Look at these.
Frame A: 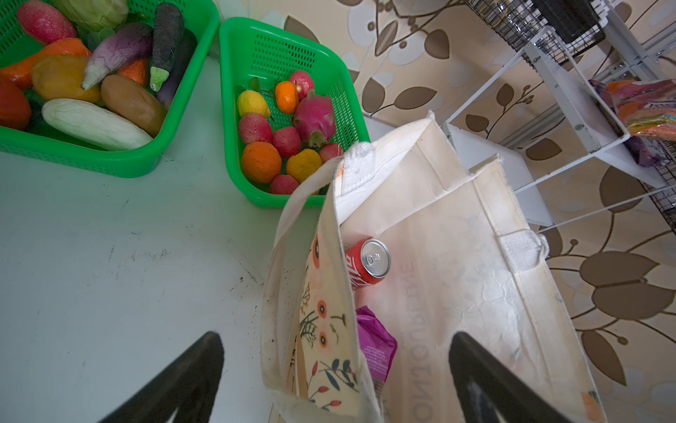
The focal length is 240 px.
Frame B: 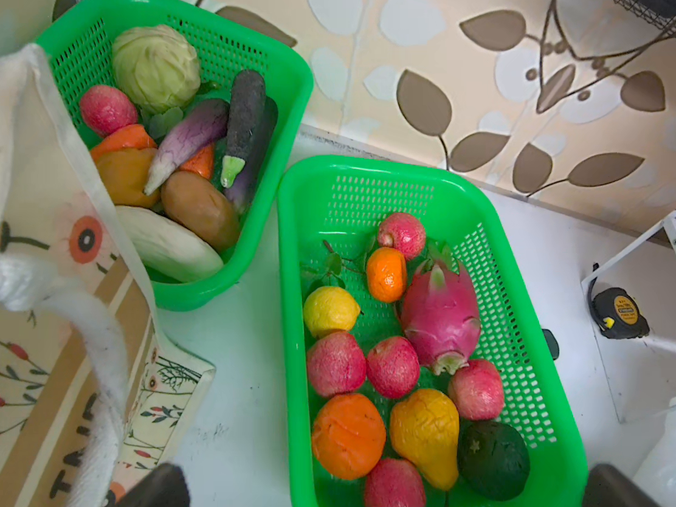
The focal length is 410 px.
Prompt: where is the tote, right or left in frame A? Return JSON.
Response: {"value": "right"}

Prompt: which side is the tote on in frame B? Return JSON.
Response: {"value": "left"}

